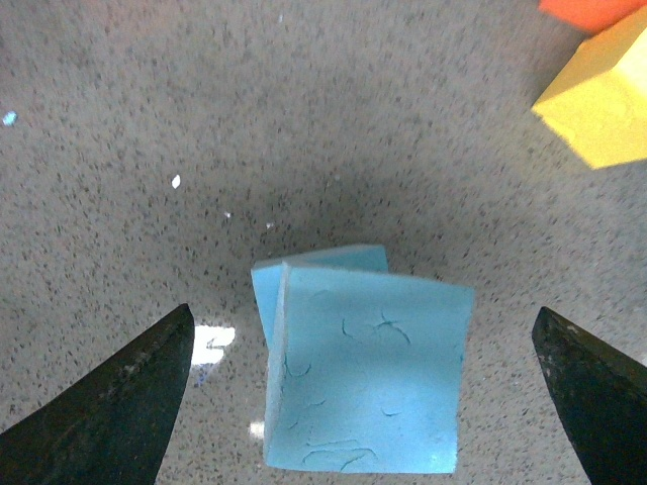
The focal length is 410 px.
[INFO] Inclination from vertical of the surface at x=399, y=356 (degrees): 86
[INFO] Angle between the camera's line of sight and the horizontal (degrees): 82
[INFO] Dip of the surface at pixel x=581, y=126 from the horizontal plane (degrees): 87
